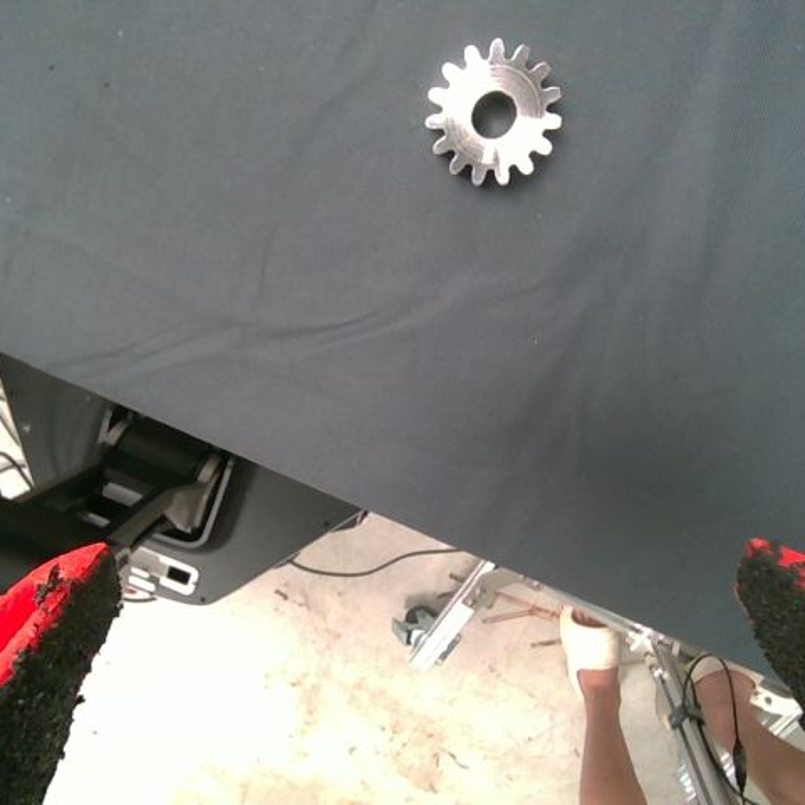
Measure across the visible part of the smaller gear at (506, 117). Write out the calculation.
Physical size ≈ 4.4 cm
Endpoints: (445, 87), (545, 137)
Size in pixels = sqrt((545 - 445)^2 + (137 - 87)^2) = 112 px
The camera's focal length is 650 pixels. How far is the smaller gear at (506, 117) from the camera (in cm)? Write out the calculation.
Depth = focal length * physical size / size in pixels = 650 * 4.4 / 112 = 25.5 cm
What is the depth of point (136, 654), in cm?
164.7
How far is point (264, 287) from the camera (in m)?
0.305
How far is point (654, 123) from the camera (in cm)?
26.0
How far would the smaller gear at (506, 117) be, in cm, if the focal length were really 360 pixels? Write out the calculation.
Depth = focal length * physical size / size in pixels = 360 * 4.4 / 112 = 14.1 cm
